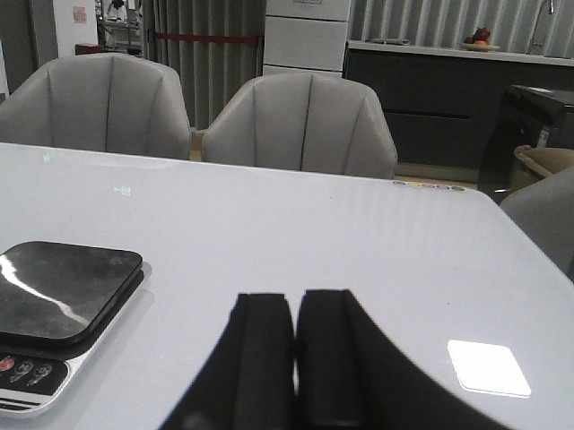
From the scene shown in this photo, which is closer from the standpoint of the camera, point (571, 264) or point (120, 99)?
point (571, 264)

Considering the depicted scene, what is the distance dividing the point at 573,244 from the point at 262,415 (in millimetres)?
839

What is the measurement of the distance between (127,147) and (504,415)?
3.527 feet

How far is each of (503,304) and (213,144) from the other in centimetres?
77.2

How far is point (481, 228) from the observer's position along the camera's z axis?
0.681 meters

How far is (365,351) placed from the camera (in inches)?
3.52

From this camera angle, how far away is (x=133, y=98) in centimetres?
116.4

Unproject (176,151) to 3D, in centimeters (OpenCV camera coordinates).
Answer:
(-26.6, -13.0, 109.0)

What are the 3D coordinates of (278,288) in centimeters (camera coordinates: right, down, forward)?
(-0.6, 9.2, 48.8)

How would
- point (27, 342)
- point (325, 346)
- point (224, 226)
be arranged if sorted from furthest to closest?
point (224, 226) → point (27, 342) → point (325, 346)

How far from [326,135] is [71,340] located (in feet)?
2.944

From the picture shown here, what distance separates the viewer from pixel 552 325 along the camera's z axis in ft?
1.510

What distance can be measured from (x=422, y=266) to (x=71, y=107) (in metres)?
1.007

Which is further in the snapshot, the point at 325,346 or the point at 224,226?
the point at 224,226

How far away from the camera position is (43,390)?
1.000 ft

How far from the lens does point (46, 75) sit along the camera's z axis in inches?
44.93

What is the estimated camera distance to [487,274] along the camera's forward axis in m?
0.552

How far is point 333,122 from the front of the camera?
113.7cm

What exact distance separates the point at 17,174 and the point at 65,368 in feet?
1.820

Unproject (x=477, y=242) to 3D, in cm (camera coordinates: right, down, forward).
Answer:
(27.7, 5.4, 63.6)

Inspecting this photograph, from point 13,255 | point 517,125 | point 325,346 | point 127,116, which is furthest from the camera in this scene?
point 517,125

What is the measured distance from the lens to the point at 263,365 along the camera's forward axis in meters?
0.086

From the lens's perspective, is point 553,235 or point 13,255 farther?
point 553,235
